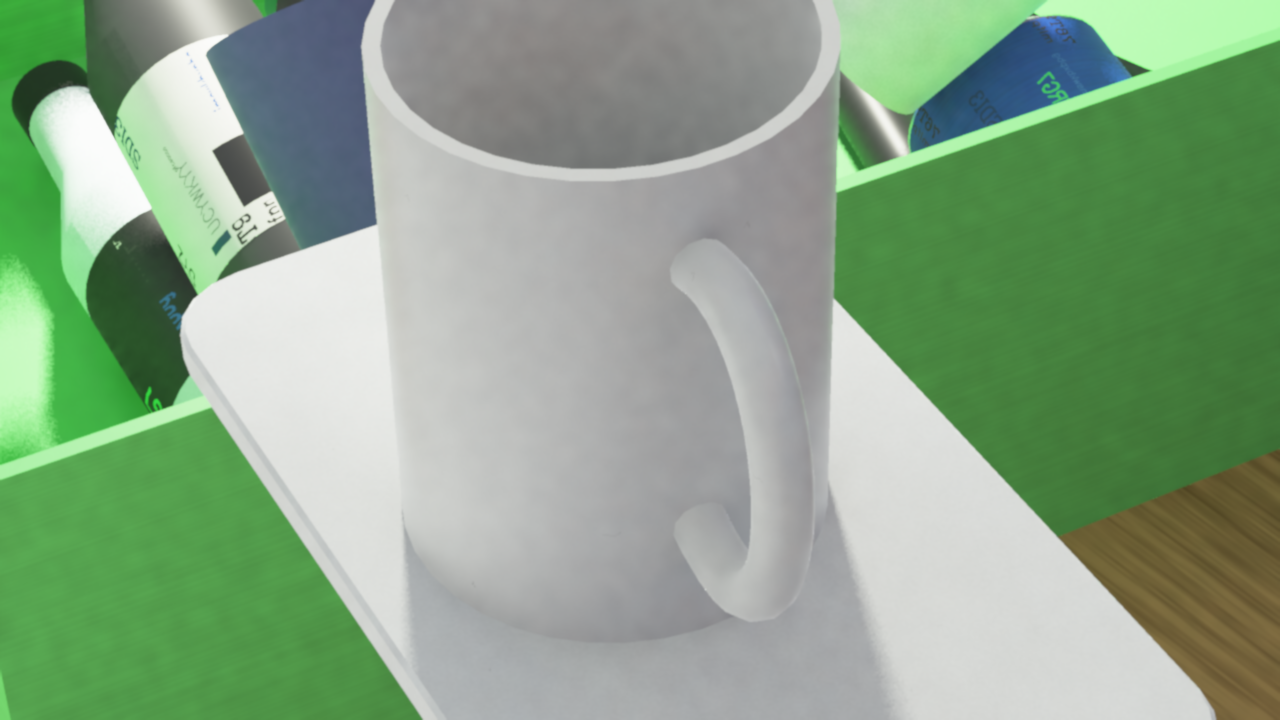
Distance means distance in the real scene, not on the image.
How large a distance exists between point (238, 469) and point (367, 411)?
0.238 metres

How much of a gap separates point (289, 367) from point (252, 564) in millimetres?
252

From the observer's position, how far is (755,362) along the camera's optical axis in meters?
0.494

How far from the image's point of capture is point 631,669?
22.03 inches

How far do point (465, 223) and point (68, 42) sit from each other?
74.4 cm

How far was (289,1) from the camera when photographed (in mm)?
1065

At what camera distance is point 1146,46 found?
122.6 cm

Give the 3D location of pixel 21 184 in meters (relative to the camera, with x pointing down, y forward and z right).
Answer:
(-0.063, 1.173, -0.223)

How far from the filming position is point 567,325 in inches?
20.39

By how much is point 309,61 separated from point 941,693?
14.96 inches

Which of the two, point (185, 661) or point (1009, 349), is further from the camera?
point (1009, 349)

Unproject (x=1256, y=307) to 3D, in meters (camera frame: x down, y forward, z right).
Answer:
(-0.016, 1.009, 0.191)

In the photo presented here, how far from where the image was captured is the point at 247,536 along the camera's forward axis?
0.859 m

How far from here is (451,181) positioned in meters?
0.508

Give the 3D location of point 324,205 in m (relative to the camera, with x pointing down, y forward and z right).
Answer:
(-0.042, 0.889, -0.086)

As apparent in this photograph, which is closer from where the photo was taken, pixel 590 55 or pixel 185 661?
pixel 590 55

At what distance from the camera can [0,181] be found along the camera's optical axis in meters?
1.174

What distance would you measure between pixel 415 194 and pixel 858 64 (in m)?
0.505

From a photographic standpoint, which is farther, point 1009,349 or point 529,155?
point 1009,349

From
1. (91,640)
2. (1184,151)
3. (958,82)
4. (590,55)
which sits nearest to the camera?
(590,55)

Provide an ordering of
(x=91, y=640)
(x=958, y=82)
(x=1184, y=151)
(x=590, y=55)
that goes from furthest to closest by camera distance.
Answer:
(x=958, y=82), (x=1184, y=151), (x=91, y=640), (x=590, y=55)

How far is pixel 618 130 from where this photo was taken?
0.585 meters

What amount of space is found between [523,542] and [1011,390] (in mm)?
443
